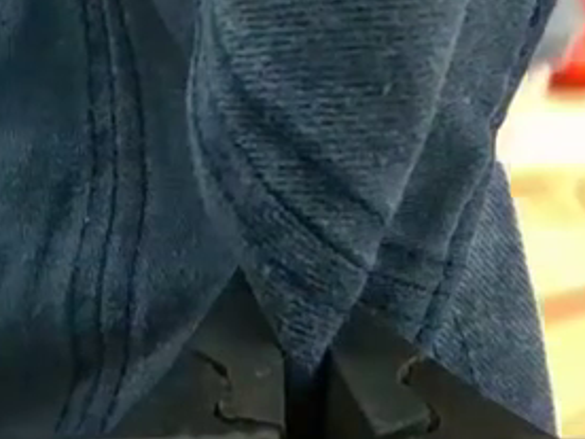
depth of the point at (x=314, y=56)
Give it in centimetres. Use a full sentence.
The camera sees the point at (x=314, y=56) at a depth of 8.0 centimetres.
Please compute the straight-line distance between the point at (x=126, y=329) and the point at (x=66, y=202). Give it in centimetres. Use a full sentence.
The distance of the point at (x=126, y=329) from the point at (x=66, y=202) is about 2.5 centimetres.
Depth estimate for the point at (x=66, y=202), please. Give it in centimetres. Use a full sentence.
The point at (x=66, y=202) is at a depth of 12.0 centimetres.
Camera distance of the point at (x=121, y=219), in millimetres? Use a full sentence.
Along the camera's viewing axis, the point at (x=121, y=219) is 117 millimetres out.
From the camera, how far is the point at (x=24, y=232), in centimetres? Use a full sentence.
Measured from the camera, the point at (x=24, y=232) is 11.9 centimetres away.
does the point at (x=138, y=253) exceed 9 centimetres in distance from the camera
yes
